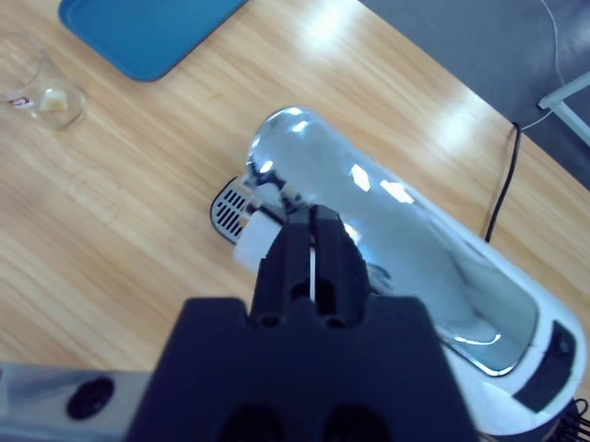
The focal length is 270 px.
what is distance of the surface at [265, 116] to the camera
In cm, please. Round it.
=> 36
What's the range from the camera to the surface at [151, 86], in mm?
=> 341
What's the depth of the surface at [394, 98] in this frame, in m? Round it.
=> 0.39
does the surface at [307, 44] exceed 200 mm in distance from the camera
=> Yes.
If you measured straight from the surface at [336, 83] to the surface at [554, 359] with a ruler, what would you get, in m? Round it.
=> 0.38
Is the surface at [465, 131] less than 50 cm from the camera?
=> Yes.
